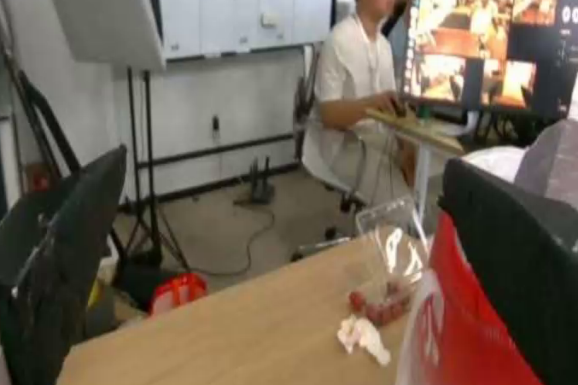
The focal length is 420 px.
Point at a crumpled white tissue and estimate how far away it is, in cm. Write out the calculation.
Pixel: (364, 336)
Edge pixels: (339, 328), (384, 345)
Span in pixels = √((384 - 339)² + (345 - 328)²) = 48 px
True span ≈ 7.1 cm
Distance = focal length × true span / span in pixels = 420 × 7.1 / 48 = 62.1 cm
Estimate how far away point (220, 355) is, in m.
0.619
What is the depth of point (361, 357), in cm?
62.6
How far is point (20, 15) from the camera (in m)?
2.421
